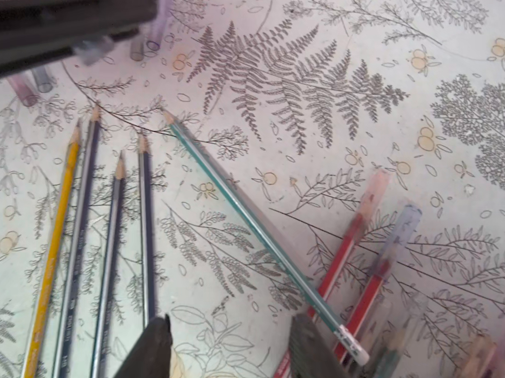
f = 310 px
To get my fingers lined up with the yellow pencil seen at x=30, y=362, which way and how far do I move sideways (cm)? left 10.9
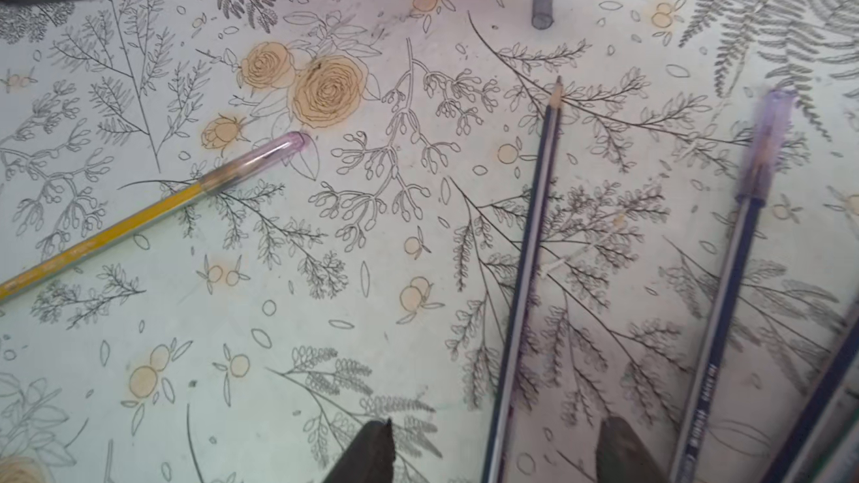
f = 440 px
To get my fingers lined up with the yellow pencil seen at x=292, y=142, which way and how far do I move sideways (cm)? left 9.3
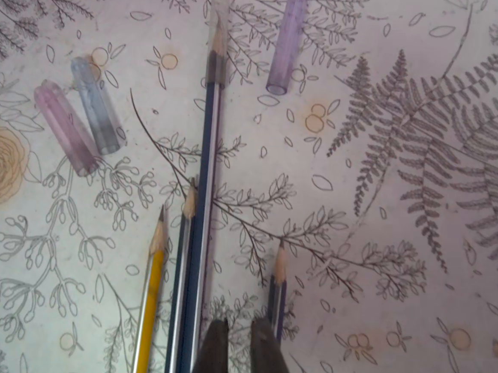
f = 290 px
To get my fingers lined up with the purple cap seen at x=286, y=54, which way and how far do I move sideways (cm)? right 2.2
